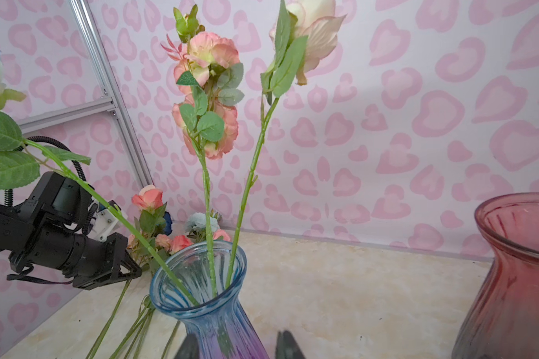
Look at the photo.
If a strip of tape covers one side edge of the picture far enough to hide the stem at (187, 294) but not the vase at (522, 349), which edge is it on: right or left?
Left
Which way should the stem at (187, 294) slide to reach the nearer side edge of the photo, left or right?
Left
Answer true or false: in the wrist camera view, the gripper is to the left of the vase at (522, 349).
True
